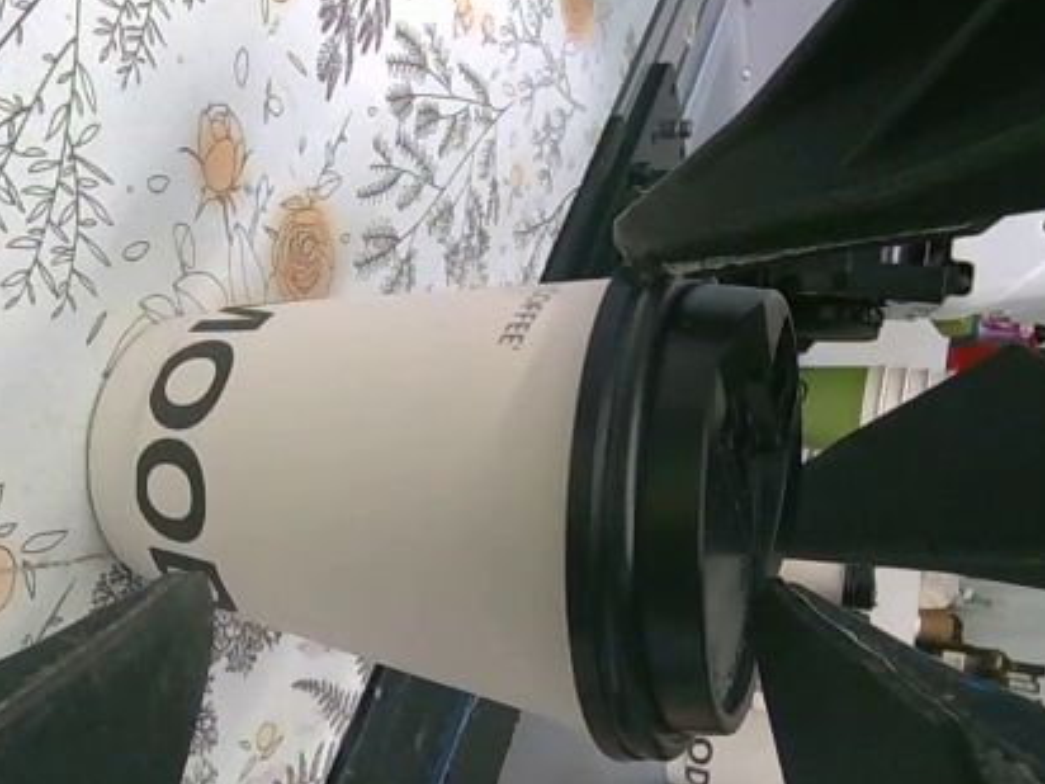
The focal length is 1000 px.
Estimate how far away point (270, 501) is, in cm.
16.6
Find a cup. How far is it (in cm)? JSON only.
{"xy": [503, 493], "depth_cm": 14.2}
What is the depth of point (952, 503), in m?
0.20
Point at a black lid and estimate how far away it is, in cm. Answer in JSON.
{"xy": [683, 463], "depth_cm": 13.2}
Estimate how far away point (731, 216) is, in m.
0.15
